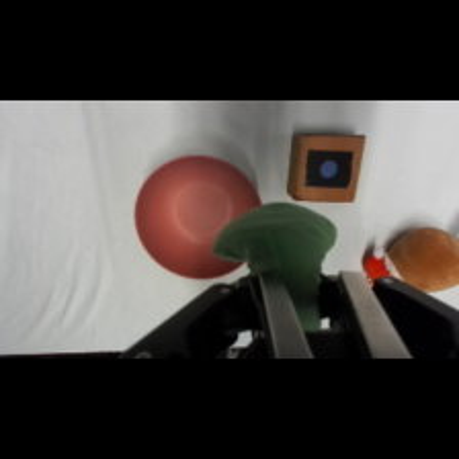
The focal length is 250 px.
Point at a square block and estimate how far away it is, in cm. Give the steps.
Position in the image: (322, 169)
Edge pixels: (291, 165), (358, 169)
Span in the image = √((358 - 291)² + (169 - 165)²) = 67 px
Physical span ≈ 8.9 cm
Depth = focal length · physical span / span in the image = 250 · 8.9 / 67 = 33.2 cm
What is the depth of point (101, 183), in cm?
37.7
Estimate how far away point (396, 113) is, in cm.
34.4
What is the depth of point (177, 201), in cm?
38.3
